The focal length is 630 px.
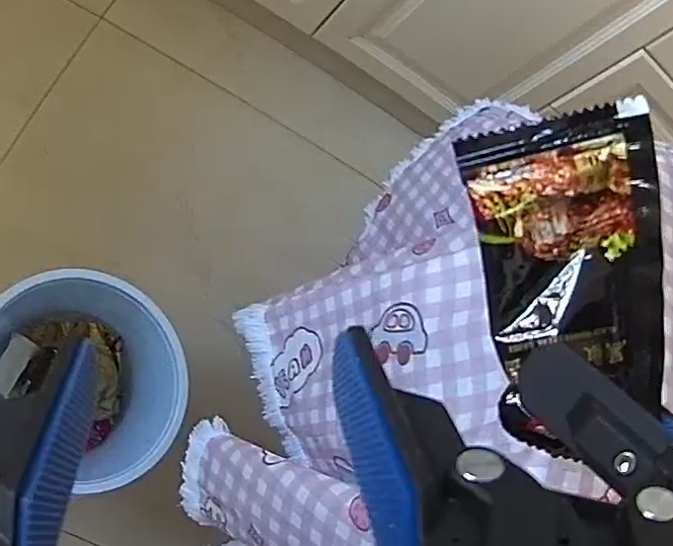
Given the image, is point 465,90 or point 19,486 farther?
point 465,90

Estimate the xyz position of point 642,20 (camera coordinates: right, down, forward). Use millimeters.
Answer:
(498, -366, 838)

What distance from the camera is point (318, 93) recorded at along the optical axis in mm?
1175

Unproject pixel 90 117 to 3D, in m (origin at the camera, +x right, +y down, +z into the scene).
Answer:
(-0.396, -0.251, 0.932)

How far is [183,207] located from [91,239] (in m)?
0.164

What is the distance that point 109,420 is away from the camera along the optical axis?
0.779 metres

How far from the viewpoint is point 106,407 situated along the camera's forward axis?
77.1 cm

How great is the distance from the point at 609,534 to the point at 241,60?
1.132 m

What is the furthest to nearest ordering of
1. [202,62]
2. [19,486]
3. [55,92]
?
[202,62], [55,92], [19,486]

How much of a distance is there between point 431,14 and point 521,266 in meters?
0.922

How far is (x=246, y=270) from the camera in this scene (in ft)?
3.348

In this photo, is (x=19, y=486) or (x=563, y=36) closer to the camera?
(x=19, y=486)

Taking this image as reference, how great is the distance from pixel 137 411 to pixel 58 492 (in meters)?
0.721

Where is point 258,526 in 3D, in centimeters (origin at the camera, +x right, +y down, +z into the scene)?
(-5.7, 21.4, 49.1)

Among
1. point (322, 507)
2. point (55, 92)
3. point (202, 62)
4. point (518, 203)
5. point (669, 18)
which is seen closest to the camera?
point (518, 203)

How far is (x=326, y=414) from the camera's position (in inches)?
20.52

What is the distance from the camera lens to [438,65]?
3.544 feet

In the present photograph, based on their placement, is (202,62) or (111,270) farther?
(202,62)

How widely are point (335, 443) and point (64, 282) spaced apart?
1.140ft

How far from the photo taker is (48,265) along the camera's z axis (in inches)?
33.56

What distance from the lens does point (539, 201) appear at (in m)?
0.155

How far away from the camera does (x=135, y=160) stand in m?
0.960

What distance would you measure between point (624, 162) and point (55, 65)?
99.1 centimetres
